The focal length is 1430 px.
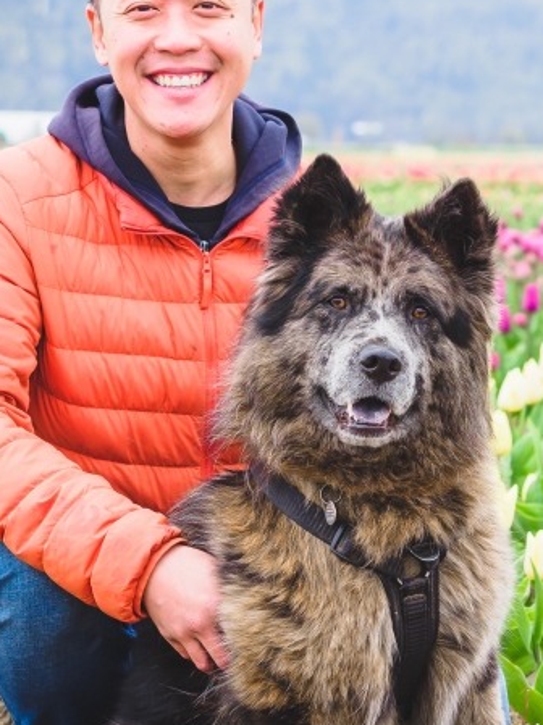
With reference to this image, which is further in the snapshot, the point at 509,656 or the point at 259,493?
the point at 509,656

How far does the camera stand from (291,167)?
3.43m

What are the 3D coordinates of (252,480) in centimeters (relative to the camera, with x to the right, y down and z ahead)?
(-4, 24, 287)

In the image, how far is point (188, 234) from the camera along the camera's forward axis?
10.5ft

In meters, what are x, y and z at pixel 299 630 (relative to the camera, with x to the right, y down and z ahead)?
(0.05, 0.50, 2.66)

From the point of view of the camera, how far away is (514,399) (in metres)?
4.69

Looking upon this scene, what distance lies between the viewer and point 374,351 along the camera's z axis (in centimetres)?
257

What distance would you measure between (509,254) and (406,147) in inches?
373

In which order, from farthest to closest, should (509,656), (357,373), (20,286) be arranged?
(509,656) > (20,286) > (357,373)

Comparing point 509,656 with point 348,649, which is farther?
point 509,656

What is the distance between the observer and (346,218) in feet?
9.23

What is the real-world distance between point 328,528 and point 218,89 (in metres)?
1.05

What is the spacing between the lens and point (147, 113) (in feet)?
10.3

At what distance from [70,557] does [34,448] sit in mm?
238

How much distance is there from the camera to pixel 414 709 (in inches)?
109

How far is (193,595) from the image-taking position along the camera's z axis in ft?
8.95

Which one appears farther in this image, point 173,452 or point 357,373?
point 173,452

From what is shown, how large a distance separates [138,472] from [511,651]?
1252mm

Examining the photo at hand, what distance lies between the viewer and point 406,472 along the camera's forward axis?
9.05 feet

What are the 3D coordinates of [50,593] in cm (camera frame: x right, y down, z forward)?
(-47, 50, 308)

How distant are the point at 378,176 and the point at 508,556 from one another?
403 inches

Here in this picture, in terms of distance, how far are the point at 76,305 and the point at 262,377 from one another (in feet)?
1.81

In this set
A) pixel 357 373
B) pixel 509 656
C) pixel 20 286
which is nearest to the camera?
pixel 357 373
